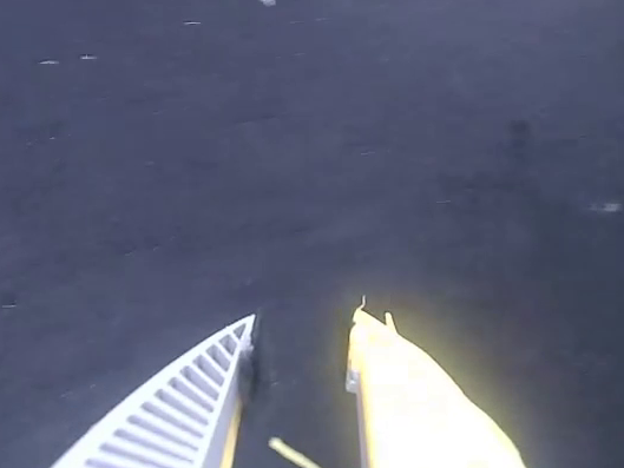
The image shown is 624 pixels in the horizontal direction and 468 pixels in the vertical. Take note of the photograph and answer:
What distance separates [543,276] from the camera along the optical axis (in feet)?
0.807

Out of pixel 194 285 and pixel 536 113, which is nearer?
pixel 194 285

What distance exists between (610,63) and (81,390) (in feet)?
1.012

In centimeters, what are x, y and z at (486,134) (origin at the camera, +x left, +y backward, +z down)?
(-8.7, -26.8, -4.9)

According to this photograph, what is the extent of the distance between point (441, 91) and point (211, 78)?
0.114m

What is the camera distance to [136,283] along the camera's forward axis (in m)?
0.215

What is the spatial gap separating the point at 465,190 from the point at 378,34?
3.70 inches

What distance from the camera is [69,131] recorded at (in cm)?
23.2

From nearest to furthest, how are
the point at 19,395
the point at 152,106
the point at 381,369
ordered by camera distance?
1. the point at 381,369
2. the point at 19,395
3. the point at 152,106

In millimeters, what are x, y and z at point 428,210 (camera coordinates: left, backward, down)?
(-54, -248, -11)

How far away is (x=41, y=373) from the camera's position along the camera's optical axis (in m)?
0.198

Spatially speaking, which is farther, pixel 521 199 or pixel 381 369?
pixel 521 199

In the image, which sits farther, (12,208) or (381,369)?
(12,208)

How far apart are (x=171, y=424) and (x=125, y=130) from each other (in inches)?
6.88

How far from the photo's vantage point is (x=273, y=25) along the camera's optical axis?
10.58 inches

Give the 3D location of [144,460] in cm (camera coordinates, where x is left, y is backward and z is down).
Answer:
(2.6, -8.3, 3.5)

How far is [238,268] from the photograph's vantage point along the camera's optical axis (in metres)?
0.224

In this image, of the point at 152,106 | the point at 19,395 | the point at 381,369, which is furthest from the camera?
the point at 152,106

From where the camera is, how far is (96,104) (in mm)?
239

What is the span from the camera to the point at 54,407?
0.639ft

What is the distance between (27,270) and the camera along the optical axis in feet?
0.688

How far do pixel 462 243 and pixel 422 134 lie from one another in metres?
0.057

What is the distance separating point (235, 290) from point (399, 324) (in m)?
0.071
